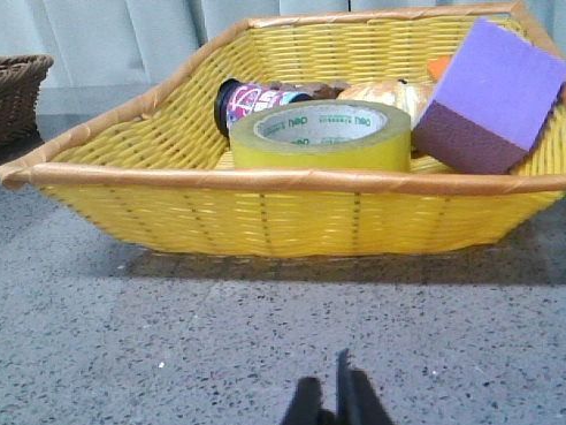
Q: which way does the tape need to move to get to the yellow basket at (205, 213)? left or right?
a) left
b) right
A: a
Q: Which way must the yellow basket at (205, 213) move to reach the purple block at (481, 121), left or right?
a) left
b) right
A: b
Q: To be placed on the tape, does the yellow basket at (205, 213) have to go down or up in the frame?
a) up
b) down
A: a
Q: To bring the yellow basket at (205, 213) over to the purple block at (481, 121), does the robot need to move it down or up in the image?
a) down
b) up
A: b
